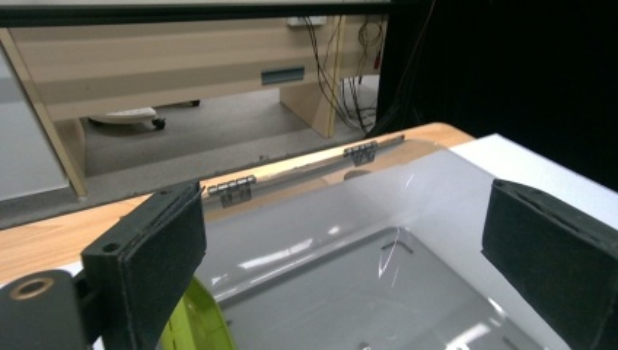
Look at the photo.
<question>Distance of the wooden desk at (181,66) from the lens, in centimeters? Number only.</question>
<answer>119.5</answer>
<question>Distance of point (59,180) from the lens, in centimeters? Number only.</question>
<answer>119.2</answer>
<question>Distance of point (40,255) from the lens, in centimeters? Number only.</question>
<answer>29.0</answer>
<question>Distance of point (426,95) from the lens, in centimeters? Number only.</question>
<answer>142.1</answer>
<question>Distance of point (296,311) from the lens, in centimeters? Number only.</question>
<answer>23.7</answer>
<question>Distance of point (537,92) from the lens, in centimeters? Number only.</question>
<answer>112.0</answer>
